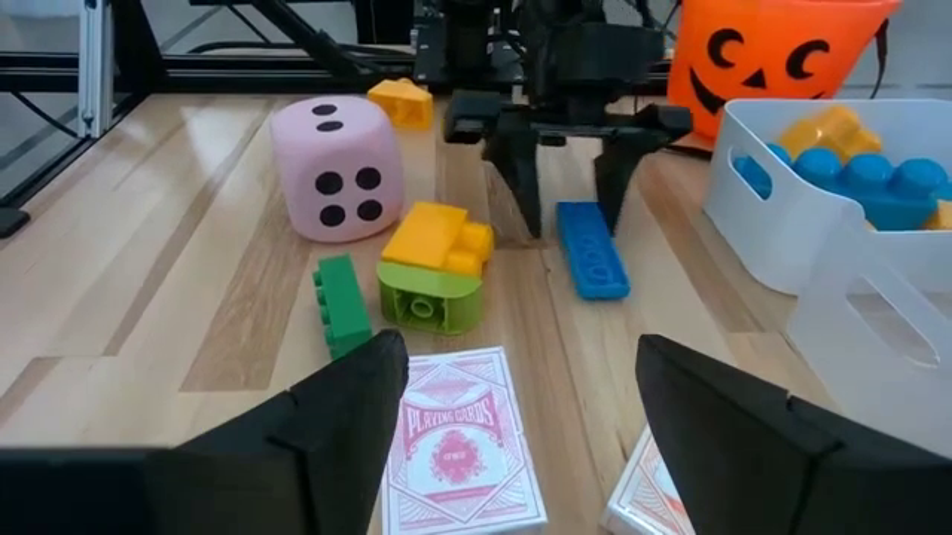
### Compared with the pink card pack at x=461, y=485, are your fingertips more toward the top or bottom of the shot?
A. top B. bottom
A. top

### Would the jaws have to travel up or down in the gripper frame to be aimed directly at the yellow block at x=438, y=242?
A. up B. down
B. down

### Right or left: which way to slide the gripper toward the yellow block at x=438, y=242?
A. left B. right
A. left

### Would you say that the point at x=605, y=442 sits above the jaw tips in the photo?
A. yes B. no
B. no

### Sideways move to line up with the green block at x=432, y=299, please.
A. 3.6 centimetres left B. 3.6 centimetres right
A. 3.6 centimetres left

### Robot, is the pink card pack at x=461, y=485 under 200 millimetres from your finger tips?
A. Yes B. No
A. Yes

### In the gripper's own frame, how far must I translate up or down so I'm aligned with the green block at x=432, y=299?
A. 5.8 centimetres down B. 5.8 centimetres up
A. 5.8 centimetres down

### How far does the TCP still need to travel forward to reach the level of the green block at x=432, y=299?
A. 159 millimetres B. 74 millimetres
A. 159 millimetres

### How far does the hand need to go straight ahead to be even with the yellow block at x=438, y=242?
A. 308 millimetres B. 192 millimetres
B. 192 millimetres

